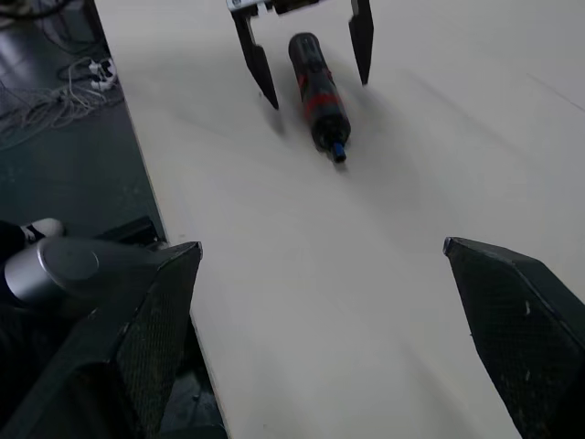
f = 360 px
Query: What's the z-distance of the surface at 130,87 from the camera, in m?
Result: roughly 0.366 meters
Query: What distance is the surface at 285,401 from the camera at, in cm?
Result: roughly 19.3 centimeters
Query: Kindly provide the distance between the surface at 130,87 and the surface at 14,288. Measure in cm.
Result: roughly 22.4 centimeters
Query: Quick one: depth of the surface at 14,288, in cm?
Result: roughly 33.3 centimeters
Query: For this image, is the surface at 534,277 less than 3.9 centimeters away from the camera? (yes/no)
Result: no
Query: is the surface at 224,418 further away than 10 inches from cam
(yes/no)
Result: no
